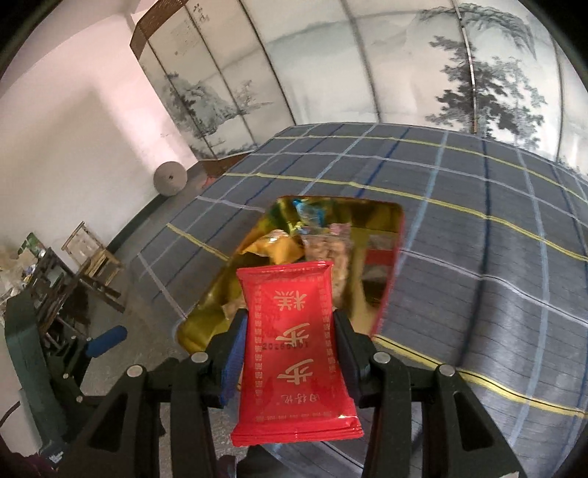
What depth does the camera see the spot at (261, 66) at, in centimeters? 92.5 cm.
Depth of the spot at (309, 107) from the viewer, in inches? 40.5 in.
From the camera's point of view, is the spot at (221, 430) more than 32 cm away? Yep.
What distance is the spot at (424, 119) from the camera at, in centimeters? 74.3 cm.
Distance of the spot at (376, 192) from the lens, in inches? 12.7 in.
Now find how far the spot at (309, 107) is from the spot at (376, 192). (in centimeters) 99.2 cm.
